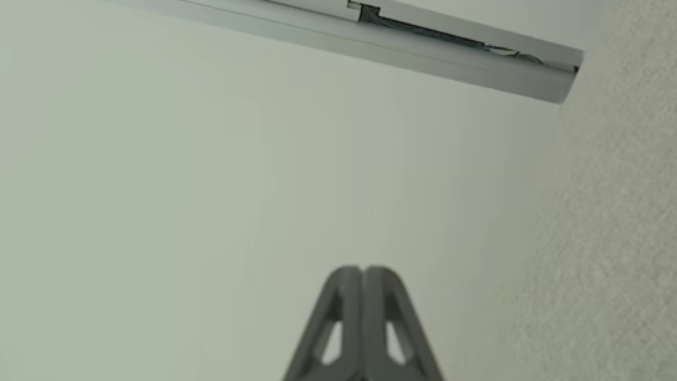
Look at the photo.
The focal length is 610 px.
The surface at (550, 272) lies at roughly 332 mm from the camera.
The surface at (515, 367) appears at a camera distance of 344 mm.
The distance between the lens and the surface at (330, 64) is 687 mm.
